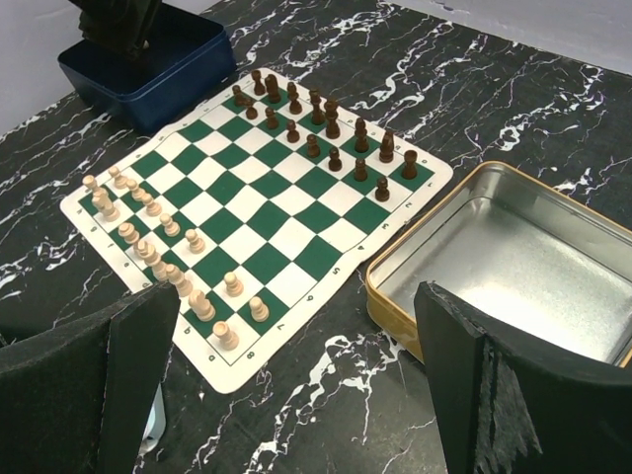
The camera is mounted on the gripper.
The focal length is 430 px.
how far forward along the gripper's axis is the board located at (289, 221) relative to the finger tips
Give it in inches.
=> 8.9 in
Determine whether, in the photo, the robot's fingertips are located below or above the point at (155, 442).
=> above
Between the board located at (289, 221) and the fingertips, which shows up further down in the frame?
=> the fingertips
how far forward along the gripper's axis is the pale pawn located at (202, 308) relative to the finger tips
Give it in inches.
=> 4.7 in
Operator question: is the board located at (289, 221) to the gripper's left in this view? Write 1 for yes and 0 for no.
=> 1
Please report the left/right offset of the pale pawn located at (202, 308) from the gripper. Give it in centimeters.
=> left 9.1 cm
